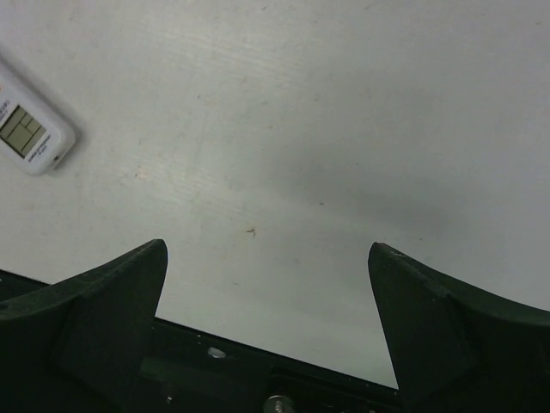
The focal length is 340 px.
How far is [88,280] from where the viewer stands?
95 millimetres

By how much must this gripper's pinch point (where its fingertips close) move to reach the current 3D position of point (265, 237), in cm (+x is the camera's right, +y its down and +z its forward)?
(-0.3, 0.8, 13.2)

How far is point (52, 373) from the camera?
7.1 cm

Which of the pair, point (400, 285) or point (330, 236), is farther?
point (330, 236)

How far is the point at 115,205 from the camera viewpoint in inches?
10.98

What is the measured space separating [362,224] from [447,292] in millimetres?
192

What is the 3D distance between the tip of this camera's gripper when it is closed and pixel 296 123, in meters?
0.136

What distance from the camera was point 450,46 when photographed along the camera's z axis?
9.43 inches

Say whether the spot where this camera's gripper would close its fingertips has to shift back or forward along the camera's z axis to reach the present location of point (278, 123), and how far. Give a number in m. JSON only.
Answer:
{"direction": "forward", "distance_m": 0.108}

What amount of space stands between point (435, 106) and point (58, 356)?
266mm

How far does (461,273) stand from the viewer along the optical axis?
0.284 m

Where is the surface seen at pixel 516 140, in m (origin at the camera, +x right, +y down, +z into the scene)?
(0.185, -0.049, 0.254)

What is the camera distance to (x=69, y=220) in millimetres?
284

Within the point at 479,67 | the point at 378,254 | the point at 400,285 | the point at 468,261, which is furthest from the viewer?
the point at 468,261

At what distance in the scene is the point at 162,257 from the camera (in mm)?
143

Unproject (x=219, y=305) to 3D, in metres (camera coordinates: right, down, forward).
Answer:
(-0.048, 0.089, 0.300)

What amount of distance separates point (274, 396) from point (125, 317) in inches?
9.71

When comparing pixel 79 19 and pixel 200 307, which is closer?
pixel 79 19

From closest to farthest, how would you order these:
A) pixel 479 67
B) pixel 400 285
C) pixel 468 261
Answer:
pixel 400 285, pixel 479 67, pixel 468 261

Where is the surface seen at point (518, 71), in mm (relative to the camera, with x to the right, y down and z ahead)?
(178, -97, 242)

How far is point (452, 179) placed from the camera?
264 millimetres

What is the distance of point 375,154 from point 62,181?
0.253 meters

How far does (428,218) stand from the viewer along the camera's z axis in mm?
273

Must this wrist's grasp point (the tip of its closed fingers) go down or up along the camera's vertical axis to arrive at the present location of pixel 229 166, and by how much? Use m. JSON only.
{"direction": "up", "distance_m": 0.049}

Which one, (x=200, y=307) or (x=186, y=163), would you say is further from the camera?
(x=200, y=307)

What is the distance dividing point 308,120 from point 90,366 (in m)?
0.213

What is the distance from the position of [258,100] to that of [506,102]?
184 millimetres
